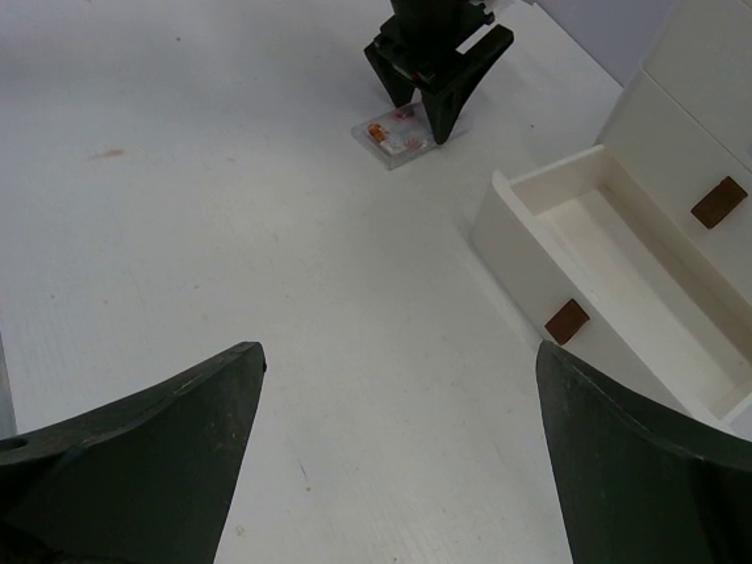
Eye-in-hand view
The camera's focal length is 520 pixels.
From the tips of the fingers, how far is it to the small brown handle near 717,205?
About 339 millimeters
